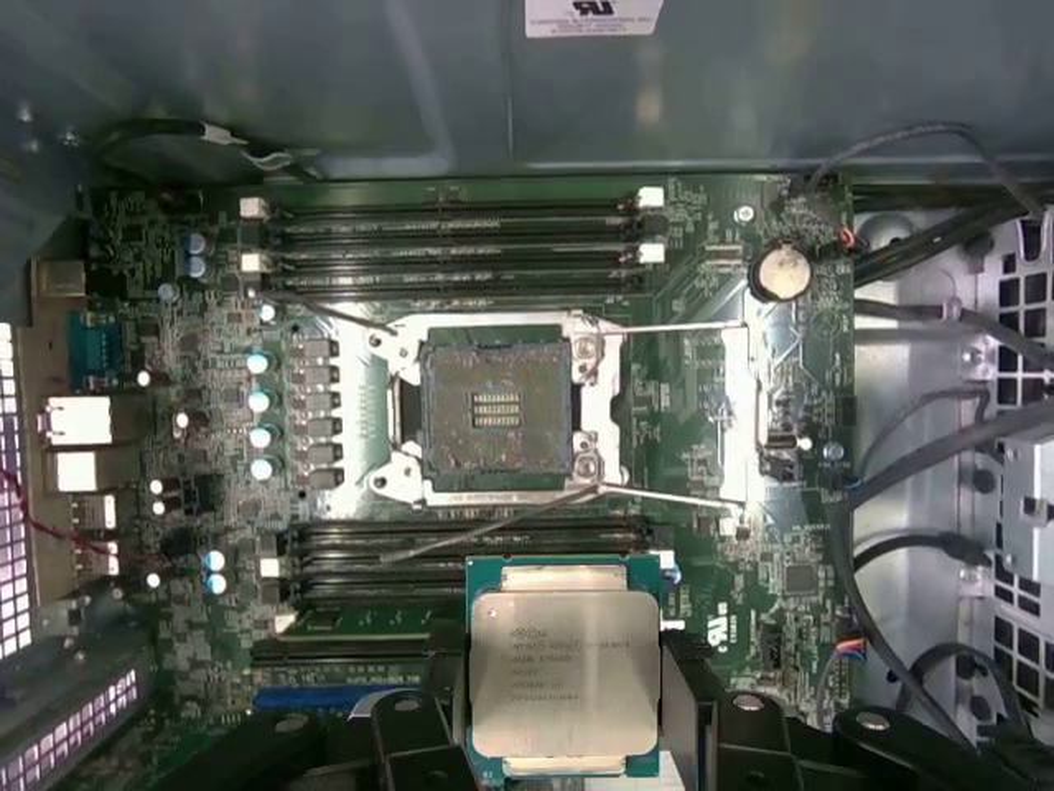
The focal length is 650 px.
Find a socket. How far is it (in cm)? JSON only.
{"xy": [499, 407], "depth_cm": 25.9}
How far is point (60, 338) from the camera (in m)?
0.24
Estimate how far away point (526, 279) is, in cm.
25.9
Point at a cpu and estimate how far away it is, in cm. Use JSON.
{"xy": [564, 683], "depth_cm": 14.3}
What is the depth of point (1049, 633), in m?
0.24
